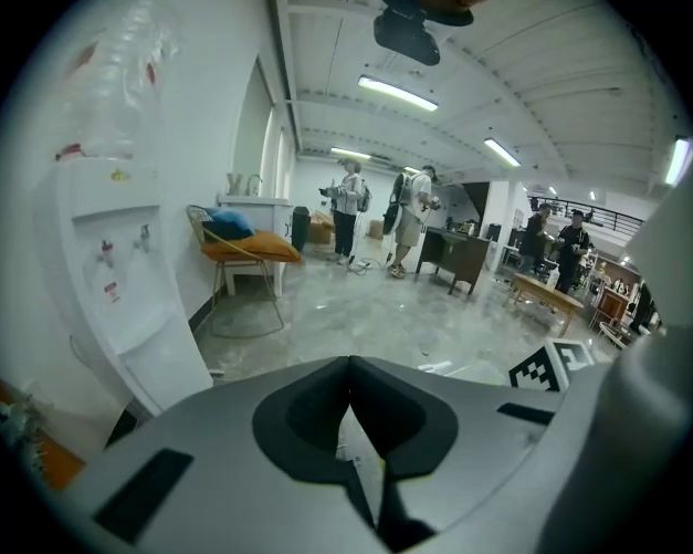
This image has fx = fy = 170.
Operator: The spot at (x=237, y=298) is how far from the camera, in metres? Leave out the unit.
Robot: 1.30
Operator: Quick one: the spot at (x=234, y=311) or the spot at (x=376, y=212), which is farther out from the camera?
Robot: spot at (x=376, y=212)
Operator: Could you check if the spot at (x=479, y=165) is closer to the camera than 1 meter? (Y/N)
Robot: N
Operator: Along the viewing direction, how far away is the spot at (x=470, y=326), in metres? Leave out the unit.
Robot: 1.53
